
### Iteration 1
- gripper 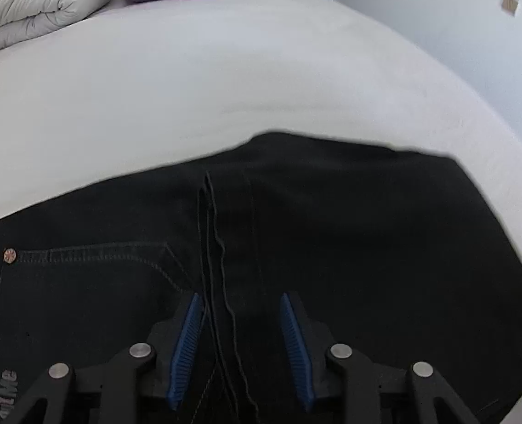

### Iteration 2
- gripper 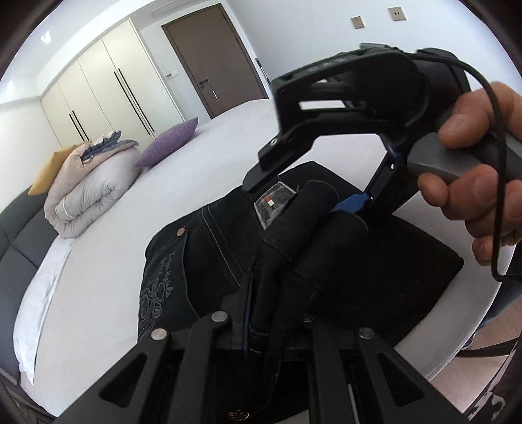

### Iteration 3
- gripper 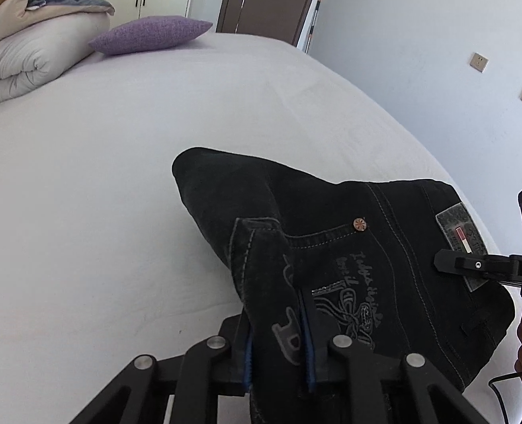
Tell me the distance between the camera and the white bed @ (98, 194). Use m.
0.220 m.
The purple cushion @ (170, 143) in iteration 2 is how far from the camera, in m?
0.953 m.
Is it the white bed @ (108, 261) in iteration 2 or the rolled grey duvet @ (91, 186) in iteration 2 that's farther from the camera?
The rolled grey duvet.
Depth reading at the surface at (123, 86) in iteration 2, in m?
1.504 m.
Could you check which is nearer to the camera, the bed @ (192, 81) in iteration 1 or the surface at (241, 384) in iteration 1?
The surface at (241, 384) in iteration 1.
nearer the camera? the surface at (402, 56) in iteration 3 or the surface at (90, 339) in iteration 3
The surface at (90, 339) in iteration 3.
